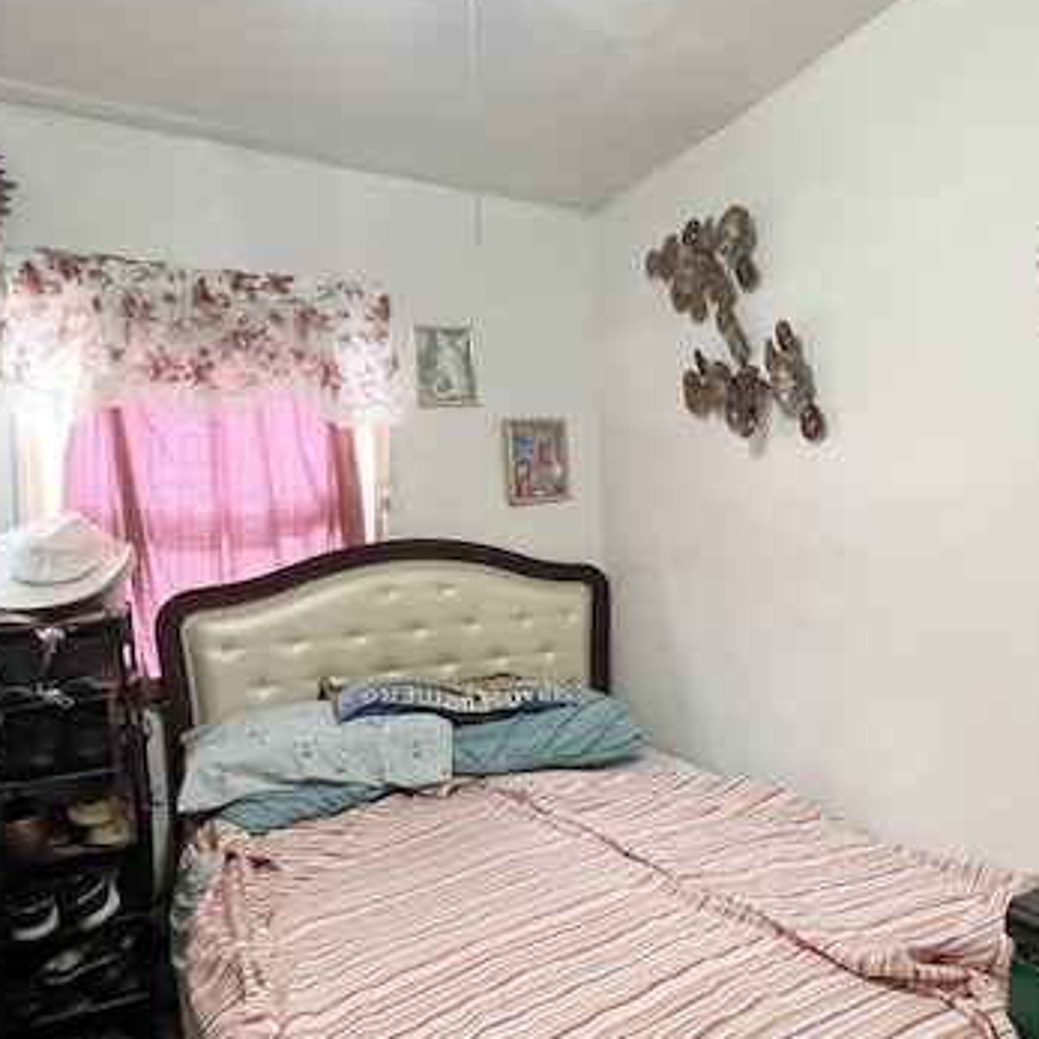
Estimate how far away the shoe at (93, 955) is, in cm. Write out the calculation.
Edges: (40, 980), (136, 935)
True size parallel to the image plane ≈ 26.4 cm
Apparent size = sqrt((136 - 40)^2 + (980 - 935)^2) = 106 px
Focal length ≈ 840 px
Distance = focal length * true size / apparent size = 840 * 26.4 / 106 = 209.2 cm
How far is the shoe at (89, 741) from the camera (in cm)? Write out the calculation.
Edges: (89, 705), (89, 768)
True size parallel to the image plane ≈ 15.9 cm
Apparent size = 768 - 705 = 63 px
Distance = focal length * true size / apparent size = 840 * 15.9 / 63 = 212.0 cm
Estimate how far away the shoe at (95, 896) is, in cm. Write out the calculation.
Edges: (91, 868), (91, 931)
True size parallel to the image plane ≈ 15.4 cm
Apparent size = 931 - 868 = 63 px
Distance = focal length * true size / apparent size = 840 * 15.4 / 63 = 205.3 cm
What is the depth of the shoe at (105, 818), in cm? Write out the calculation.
Edges: (67, 820), (137, 820)
True size parallel to the image plane ≈ 17.9 cm
Apparent size = 137 - 67 = 70 px
Distance = focal length * true size / apparent size = 840 * 17.9 / 70 = 214.8 cm
